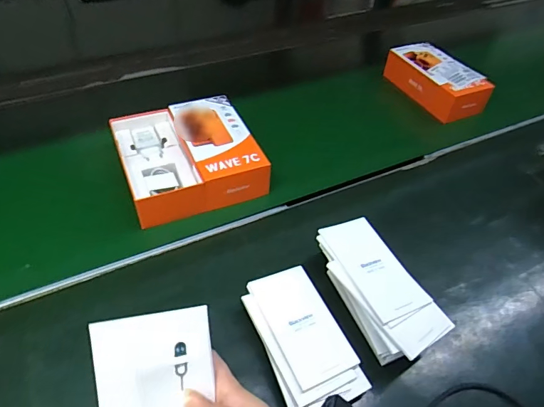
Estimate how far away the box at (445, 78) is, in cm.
75.2
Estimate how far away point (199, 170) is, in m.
0.562
